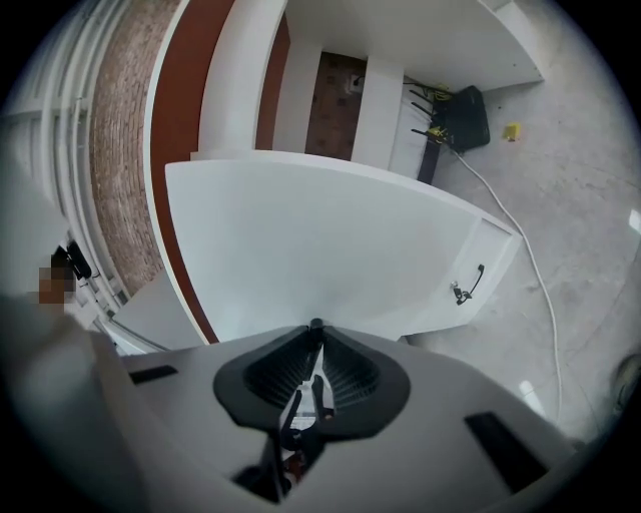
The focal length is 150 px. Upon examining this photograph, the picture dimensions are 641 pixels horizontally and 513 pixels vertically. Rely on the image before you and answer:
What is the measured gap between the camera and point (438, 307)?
27.0 centimetres

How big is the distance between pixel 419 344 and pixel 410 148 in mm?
854

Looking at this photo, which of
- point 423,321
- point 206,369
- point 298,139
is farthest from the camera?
point 298,139

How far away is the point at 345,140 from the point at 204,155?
613 mm

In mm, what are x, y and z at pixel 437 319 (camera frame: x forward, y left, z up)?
(295, -287, -161)

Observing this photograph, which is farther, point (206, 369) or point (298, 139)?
point (298, 139)

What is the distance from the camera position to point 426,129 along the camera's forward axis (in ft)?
1.569

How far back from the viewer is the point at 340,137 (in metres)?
0.553

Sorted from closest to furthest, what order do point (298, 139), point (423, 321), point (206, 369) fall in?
point (206, 369) → point (423, 321) → point (298, 139)

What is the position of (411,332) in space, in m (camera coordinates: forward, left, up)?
(0.303, -0.219, -0.188)

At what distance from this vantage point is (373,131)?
1.473 feet

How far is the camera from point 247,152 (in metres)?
0.143

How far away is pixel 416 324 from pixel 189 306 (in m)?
0.430

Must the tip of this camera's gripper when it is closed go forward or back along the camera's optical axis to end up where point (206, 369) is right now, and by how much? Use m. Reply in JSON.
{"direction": "back", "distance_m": 0.064}

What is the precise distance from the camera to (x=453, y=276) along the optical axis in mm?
229

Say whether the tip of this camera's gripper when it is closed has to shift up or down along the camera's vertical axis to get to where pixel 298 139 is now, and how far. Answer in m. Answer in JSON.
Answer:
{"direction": "up", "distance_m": 0.483}

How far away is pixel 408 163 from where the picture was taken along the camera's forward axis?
1.810 ft

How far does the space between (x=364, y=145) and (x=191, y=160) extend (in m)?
0.545

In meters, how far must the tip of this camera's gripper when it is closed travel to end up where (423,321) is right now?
0.321

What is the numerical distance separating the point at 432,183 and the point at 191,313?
94.4cm

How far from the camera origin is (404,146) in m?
0.515

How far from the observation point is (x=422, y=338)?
0.531m

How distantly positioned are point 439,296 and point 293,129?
68.2cm

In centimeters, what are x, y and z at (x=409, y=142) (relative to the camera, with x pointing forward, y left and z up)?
(50.7, -38.7, 47.0)
